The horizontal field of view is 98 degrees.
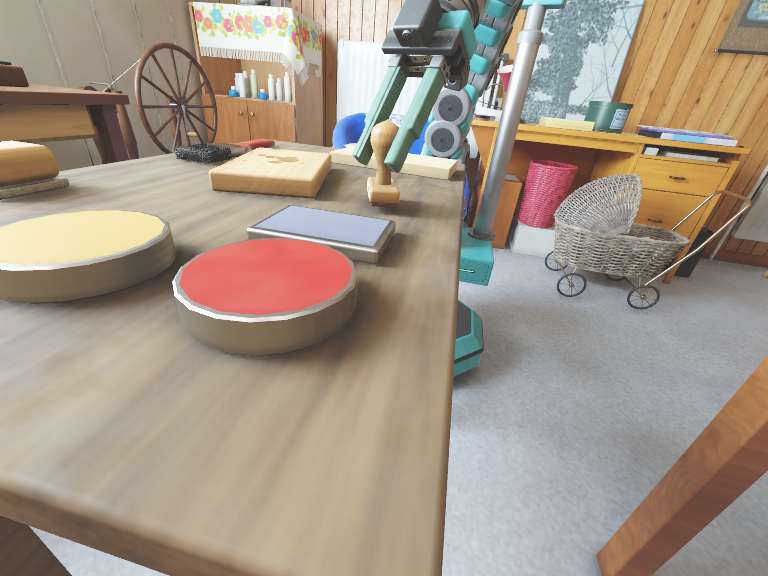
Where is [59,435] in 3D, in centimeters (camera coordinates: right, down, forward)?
(-10.4, 4.7, 10.7)

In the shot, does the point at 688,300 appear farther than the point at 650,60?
No

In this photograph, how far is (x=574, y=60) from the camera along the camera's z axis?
6.734ft

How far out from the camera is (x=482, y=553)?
0.71m

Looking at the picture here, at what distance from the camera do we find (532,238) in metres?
2.15

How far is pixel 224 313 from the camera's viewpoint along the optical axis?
13.7 cm

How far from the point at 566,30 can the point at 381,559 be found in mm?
2751

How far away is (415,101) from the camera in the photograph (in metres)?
0.31

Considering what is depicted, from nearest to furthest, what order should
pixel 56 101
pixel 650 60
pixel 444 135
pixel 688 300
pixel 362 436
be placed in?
pixel 362 436 → pixel 444 135 → pixel 56 101 → pixel 688 300 → pixel 650 60

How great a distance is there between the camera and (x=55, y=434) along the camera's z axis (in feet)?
0.35

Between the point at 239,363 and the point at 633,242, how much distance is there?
6.270 ft

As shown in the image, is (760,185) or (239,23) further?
(760,185)

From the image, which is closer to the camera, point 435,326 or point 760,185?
point 435,326

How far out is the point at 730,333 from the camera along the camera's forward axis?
1572mm

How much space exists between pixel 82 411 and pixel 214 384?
0.04 m

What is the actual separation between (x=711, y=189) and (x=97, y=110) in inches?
105.65

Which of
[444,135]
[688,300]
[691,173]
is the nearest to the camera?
[444,135]

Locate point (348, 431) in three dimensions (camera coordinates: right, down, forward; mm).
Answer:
(-12, 50, 117)

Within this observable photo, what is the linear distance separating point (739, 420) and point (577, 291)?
53.79 inches

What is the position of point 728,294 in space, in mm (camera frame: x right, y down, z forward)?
(2016, 38, 1947)

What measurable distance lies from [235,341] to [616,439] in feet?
4.00

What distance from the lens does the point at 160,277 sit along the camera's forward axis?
0.20m

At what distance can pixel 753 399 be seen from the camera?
449 millimetres
